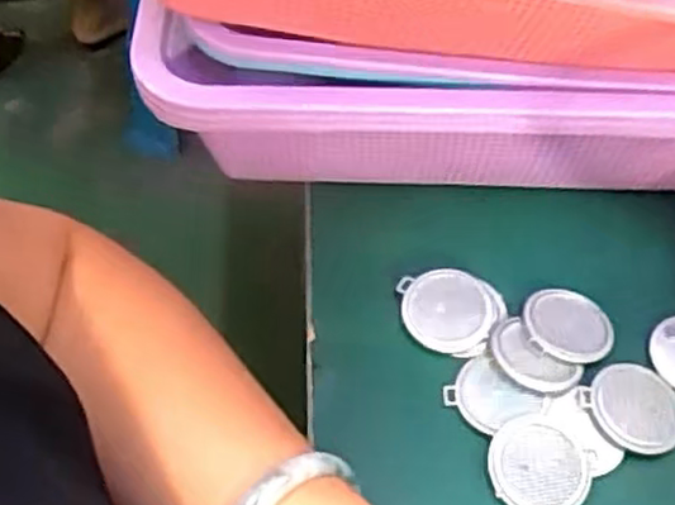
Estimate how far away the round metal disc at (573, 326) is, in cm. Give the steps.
Opposite edges: (524, 325), (612, 325)
True size ≈ 3.9 cm
Size in the image = 612 − 524 = 88 px
Focal length ≈ 860 px
Depth = focal length × true size ÷ size in the image = 860 × 3.9 ÷ 88 = 38.1 cm
